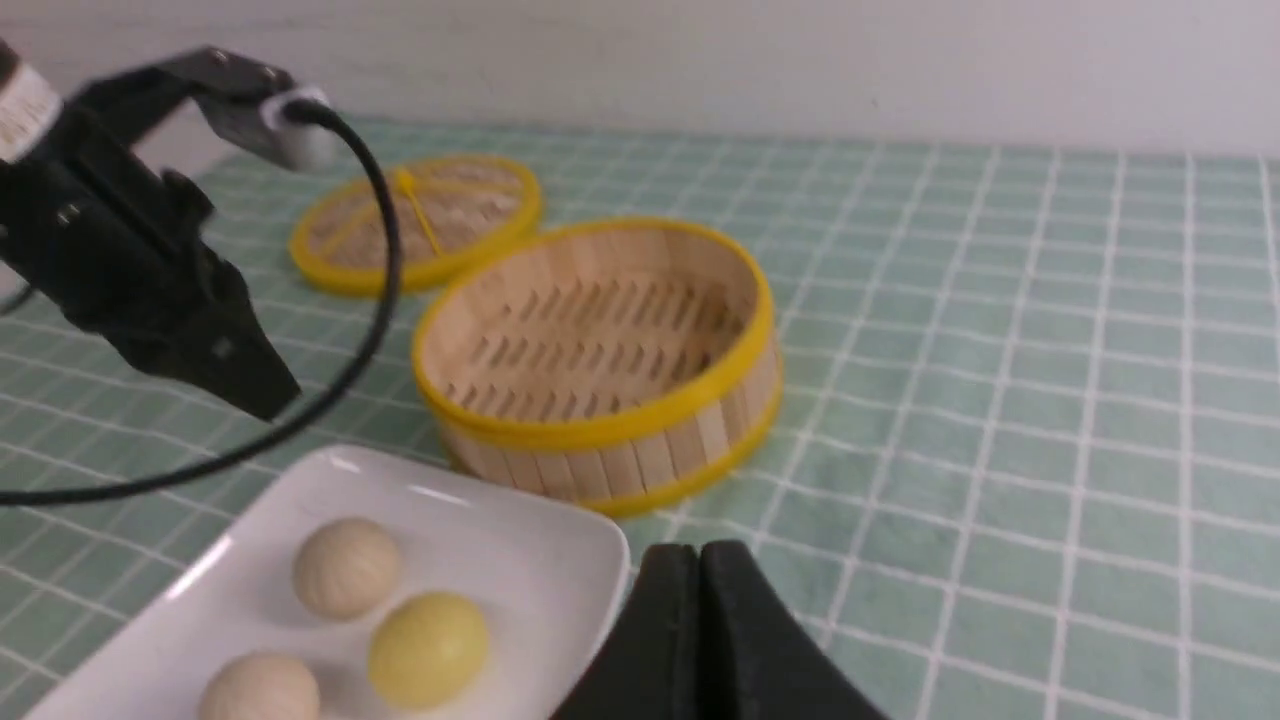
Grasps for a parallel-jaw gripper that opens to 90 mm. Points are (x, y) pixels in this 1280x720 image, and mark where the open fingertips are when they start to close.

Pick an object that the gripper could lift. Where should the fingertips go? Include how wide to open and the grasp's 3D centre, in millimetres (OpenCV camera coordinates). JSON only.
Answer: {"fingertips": [[289, 615], [417, 542]], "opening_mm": 71, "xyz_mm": [-159, 105, 475]}

